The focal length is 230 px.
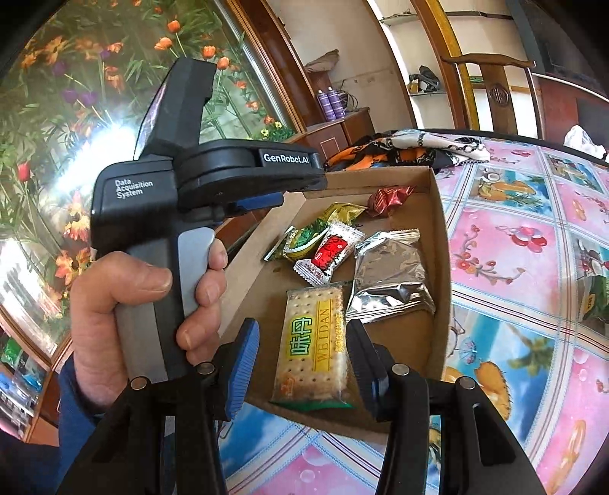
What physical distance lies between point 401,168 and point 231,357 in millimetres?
291

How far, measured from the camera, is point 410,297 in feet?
0.510

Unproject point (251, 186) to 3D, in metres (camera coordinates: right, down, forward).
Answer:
(-0.023, -0.036, 0.104)

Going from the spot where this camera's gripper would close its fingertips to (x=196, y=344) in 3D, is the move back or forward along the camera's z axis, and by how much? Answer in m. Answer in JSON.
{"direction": "back", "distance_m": 0.023}

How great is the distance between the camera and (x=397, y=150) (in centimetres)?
38.0

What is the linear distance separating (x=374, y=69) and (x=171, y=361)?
1771 mm

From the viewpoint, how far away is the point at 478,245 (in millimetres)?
181

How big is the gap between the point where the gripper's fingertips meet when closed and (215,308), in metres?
0.050

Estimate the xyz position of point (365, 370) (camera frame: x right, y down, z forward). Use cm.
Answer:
(2.4, 4.0, 7.8)

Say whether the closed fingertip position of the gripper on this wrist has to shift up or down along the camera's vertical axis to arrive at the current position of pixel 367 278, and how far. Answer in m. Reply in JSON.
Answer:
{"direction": "up", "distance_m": 0.025}

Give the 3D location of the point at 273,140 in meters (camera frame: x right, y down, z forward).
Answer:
(-0.148, -0.675, 1.158)

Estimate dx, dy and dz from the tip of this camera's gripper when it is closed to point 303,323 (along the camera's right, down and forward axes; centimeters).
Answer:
(0.1, 0.8, 4.1)

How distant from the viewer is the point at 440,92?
2.871ft

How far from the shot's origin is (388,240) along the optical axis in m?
0.199

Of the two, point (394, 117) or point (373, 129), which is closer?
point (394, 117)

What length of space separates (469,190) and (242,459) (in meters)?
0.386

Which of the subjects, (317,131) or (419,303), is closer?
(419,303)

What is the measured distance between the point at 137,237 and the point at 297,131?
1375 mm

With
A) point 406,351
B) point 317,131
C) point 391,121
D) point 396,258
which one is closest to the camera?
point 406,351

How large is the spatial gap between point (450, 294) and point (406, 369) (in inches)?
3.07

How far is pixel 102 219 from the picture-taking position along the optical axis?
0.059 meters

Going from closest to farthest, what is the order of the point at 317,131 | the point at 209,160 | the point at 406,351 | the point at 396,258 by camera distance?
the point at 209,160 → the point at 406,351 → the point at 396,258 → the point at 317,131

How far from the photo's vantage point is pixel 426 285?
156 millimetres

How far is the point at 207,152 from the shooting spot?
81mm

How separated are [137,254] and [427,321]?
18.5 centimetres

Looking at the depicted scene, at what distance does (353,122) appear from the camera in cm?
128.4
